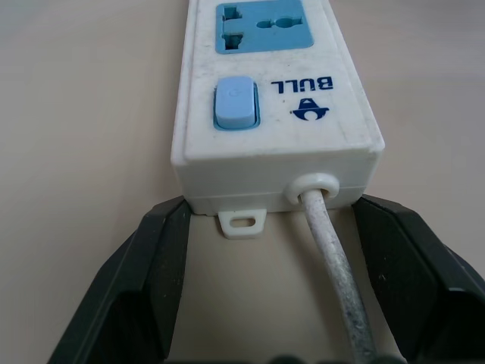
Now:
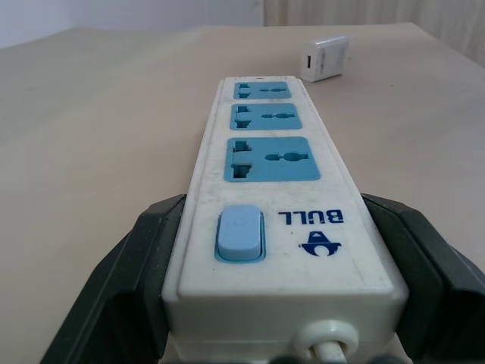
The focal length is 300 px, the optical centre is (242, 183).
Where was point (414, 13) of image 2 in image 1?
out of view
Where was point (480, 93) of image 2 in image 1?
out of view
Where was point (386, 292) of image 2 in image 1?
moved
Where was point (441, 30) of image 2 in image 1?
out of view
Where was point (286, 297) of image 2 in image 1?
moved
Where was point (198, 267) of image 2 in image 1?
moved
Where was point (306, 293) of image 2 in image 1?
moved
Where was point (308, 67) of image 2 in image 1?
out of view
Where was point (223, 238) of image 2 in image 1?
moved
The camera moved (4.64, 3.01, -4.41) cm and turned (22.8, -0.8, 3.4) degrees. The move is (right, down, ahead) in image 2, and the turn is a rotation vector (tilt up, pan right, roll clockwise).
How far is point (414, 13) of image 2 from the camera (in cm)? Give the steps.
In image 1: out of view, so can't triangulate
Estimated depth: about 102.7 cm
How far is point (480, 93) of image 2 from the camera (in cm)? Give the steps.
In image 1: out of view, so can't triangulate
Estimated depth: about 25.2 cm
